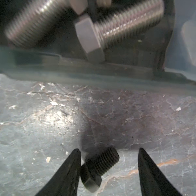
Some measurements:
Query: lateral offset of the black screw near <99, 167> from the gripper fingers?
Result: 8 millimeters to the left
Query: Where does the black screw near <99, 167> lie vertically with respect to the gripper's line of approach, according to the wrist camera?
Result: 11 millimeters down
